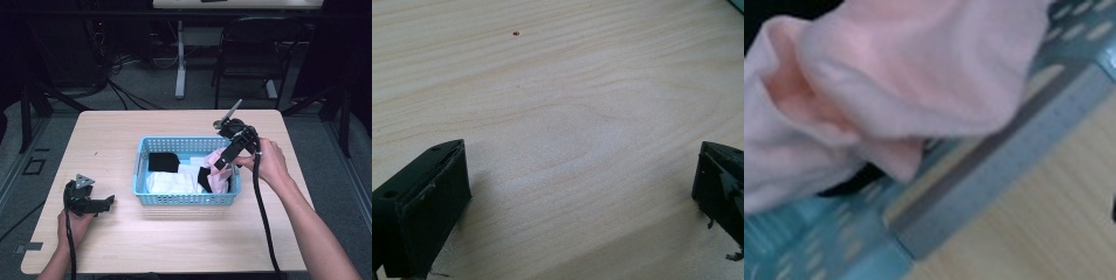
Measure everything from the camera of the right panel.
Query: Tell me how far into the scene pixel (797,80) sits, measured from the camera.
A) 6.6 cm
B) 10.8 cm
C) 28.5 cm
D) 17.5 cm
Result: D
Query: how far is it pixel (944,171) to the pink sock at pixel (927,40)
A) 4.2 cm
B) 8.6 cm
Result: A
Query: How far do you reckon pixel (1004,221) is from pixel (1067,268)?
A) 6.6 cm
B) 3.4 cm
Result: B
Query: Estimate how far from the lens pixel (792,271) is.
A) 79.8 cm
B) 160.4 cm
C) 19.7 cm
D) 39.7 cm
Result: C
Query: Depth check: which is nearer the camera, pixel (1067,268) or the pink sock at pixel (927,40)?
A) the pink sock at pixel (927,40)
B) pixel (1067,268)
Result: A
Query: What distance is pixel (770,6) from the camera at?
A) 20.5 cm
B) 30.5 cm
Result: A
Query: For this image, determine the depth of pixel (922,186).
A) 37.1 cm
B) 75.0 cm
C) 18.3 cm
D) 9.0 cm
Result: C
